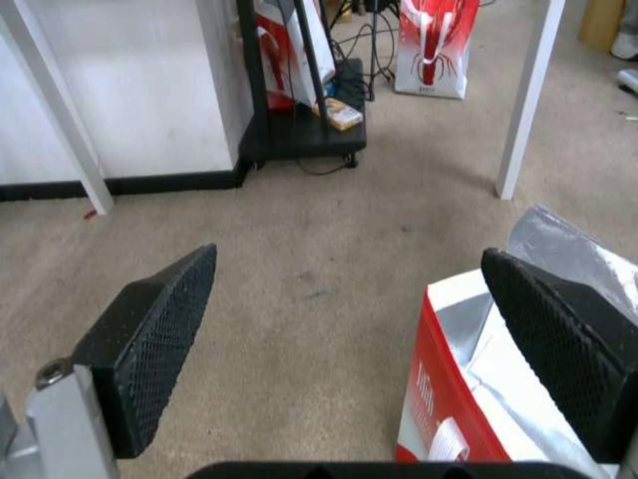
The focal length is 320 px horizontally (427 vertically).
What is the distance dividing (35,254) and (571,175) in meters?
1.566

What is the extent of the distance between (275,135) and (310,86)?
0.167m

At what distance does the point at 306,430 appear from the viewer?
1.748 ft

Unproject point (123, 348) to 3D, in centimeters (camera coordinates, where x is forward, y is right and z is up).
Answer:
(7.0, -4.3, -1.8)

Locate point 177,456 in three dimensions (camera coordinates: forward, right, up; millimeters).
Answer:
(525, -234, -264)

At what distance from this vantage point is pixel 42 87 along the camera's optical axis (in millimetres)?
827

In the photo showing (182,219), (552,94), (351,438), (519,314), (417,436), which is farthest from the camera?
(552,94)

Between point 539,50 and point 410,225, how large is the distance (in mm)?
401

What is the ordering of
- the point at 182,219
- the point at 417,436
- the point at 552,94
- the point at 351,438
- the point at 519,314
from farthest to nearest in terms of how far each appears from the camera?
the point at 552,94, the point at 182,219, the point at 351,438, the point at 417,436, the point at 519,314

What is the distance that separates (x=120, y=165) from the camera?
3.392 ft

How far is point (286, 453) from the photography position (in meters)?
0.509

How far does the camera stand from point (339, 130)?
3.462 ft

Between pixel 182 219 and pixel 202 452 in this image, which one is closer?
pixel 202 452

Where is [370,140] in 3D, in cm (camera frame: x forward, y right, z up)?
(116.0, 18.3, 27.1)

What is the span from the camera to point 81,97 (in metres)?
0.929

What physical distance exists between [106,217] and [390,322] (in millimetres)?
906

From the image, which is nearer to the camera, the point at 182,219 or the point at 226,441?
the point at 226,441

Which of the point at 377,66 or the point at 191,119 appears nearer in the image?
the point at 191,119

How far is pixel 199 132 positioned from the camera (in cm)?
96.1

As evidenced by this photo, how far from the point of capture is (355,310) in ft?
2.271

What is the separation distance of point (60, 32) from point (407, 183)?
1.003 metres

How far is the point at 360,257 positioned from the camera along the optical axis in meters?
0.795

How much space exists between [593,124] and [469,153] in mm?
466
